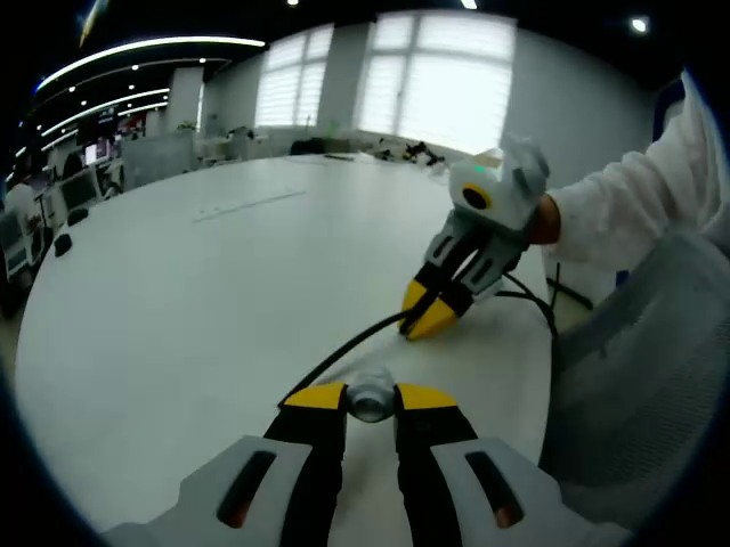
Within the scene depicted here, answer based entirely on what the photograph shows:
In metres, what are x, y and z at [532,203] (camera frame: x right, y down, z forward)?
(0.132, -0.058, 0.157)

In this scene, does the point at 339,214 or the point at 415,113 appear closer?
the point at 339,214

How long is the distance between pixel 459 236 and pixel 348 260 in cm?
15.2

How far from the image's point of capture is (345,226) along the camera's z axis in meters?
0.415

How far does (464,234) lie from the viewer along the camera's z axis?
217 mm

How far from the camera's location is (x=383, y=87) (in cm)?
211.5

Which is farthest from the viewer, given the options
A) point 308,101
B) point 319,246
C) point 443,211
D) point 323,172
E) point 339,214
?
point 308,101

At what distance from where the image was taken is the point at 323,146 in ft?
4.874

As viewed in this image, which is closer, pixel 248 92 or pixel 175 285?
pixel 175 285

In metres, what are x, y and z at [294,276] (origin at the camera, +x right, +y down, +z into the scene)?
(-0.086, 0.002, 0.272)

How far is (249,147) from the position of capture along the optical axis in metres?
2.339

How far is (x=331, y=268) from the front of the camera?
297 millimetres

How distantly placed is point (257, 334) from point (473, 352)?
0.203 m

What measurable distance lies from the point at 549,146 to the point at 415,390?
2482mm

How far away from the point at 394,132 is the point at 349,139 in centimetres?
52.0

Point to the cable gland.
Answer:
[371,397]

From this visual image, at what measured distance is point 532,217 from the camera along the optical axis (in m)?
0.170

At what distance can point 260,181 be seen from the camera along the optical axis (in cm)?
62.4
